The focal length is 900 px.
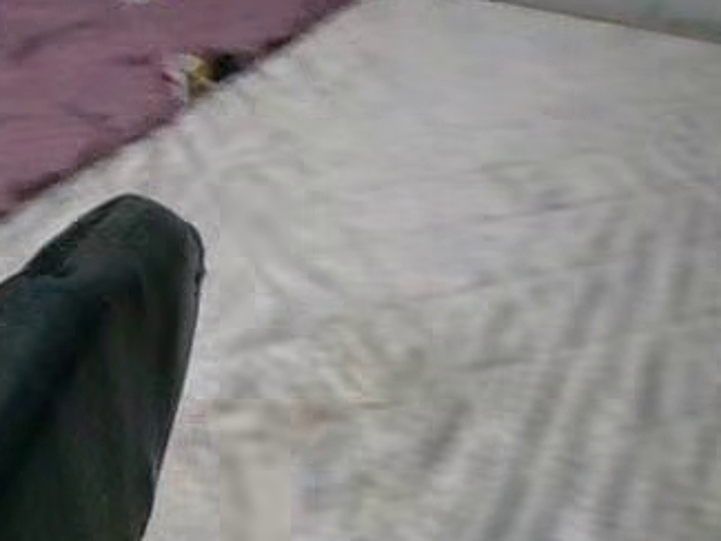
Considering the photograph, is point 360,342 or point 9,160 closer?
point 360,342

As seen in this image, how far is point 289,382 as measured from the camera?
669 mm

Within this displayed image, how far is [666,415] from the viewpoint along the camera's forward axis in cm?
63.6

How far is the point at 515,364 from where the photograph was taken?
0.68 m

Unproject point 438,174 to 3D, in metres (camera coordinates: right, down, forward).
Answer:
(0.080, -0.098, 0.912)

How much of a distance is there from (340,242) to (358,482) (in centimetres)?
27.5

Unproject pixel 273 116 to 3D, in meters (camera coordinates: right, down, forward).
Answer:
(-0.096, -0.173, 1.016)

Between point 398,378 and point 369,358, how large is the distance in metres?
0.03

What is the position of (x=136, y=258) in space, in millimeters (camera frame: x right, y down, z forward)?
(-20, -1, 85)

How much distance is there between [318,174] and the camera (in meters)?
0.91

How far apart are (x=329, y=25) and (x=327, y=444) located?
77.0 cm

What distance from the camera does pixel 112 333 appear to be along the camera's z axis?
78 millimetres

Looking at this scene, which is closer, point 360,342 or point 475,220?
point 360,342

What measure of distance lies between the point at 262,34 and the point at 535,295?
583 millimetres

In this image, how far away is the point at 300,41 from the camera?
1.19 meters

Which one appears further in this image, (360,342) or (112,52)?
(112,52)

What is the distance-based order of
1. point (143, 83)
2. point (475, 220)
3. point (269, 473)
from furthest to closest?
point (143, 83)
point (475, 220)
point (269, 473)

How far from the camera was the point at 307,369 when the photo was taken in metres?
0.68

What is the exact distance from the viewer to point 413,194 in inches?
34.62

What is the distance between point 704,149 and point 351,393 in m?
0.54

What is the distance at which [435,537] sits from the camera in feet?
1.82

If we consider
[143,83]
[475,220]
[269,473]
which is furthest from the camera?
[143,83]

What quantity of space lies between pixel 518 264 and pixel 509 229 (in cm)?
5.6
